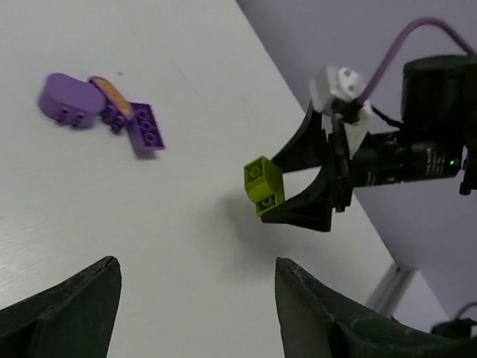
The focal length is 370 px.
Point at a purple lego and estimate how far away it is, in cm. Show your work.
Location: (70, 101)
Endpoints: (63, 124), (80, 80)
Size in the image = √((80 - 63)² + (124 - 80)²) = 47 px
Physical size ≈ 5.1 cm
Distance = focal length · physical size / size in the image = 370 · 5.1 / 47 = 40.1 cm
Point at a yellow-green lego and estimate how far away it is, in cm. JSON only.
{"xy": [264, 178], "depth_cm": 43.8}
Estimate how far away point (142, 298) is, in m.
0.387
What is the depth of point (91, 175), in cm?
40.5
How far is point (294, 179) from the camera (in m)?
0.638
